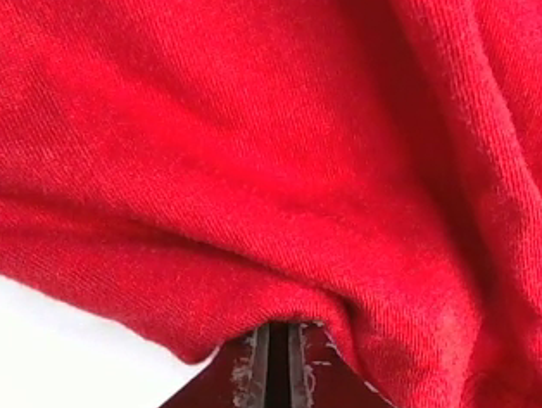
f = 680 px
[request] camera to the spot at (258, 386) distance pls
[reply] about 9.8 cm
[request] camera to the spot at (95, 59) distance pls
[reply] about 11.9 cm
[request] camera to the spot at (237, 133) distance pls
[reply] about 12.8 cm
[request] camera to the spot at (449, 382) distance pls
[reply] about 13.9 cm
[request] camera to the spot at (406, 49) distance pls
[reply] about 13.1 cm
[request] camera to the spot at (125, 30) distance pls
[reply] about 11.8 cm
[request] I'd like the distance from the camera to the spot at (485, 296).
[reply] about 14.6 cm
[request] What is the direct line distance between the spot at (485, 296) and the spot at (449, 382)?
[reply] about 2.1 cm
